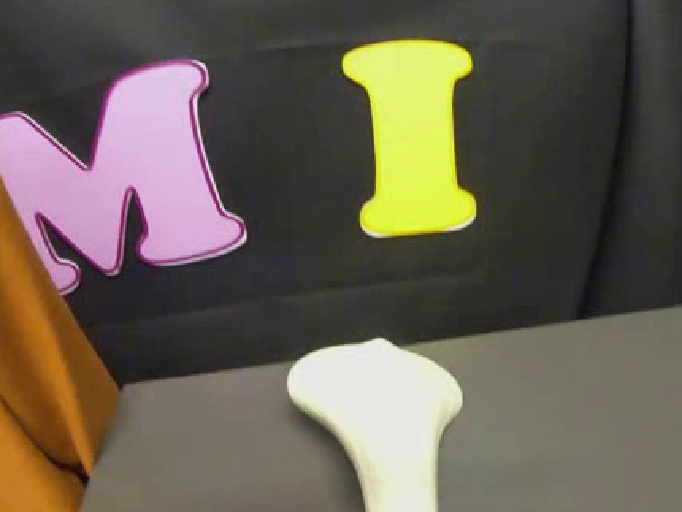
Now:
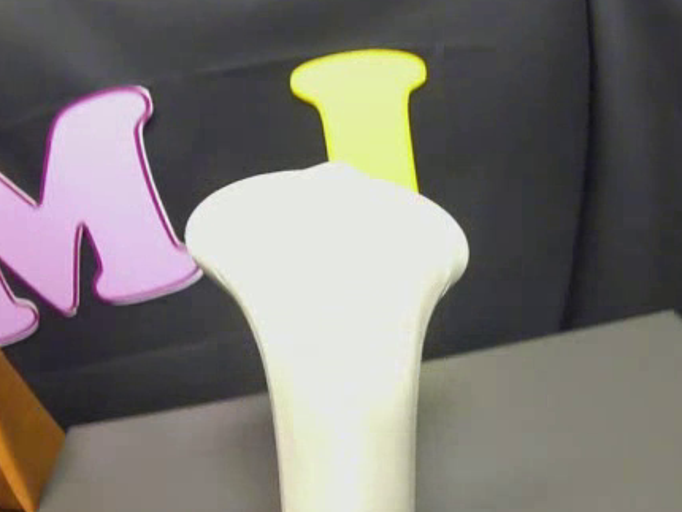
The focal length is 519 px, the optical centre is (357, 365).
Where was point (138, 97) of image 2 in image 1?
[195, 70]
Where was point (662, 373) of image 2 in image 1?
[674, 363]
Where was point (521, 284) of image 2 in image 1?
[545, 272]
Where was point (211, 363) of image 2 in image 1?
[245, 329]
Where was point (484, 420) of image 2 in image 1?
[505, 400]
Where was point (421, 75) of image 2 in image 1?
[466, 66]
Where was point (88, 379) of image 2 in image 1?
[129, 337]
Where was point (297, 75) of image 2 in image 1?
[349, 58]
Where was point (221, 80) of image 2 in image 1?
[275, 58]
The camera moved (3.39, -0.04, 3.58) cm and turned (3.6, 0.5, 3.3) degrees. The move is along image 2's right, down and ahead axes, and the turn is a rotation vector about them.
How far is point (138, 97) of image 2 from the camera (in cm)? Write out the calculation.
Same point in image 1: (195, 70)
Lens distortion: too large to triangulate
Estimated depth ≈ 47.9 cm
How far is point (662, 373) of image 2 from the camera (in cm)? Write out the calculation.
Same point in image 1: (674, 363)
Lens distortion: too large to triangulate
Estimated depth ≈ 34.3 cm
